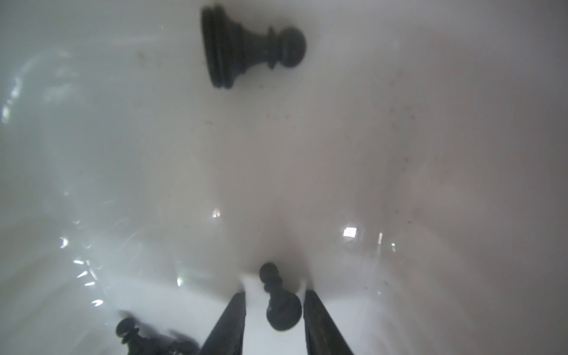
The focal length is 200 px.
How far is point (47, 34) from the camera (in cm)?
5.5
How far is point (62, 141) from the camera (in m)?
0.067
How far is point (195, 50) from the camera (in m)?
0.056
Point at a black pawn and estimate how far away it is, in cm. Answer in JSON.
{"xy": [237, 48], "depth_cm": 5.1}
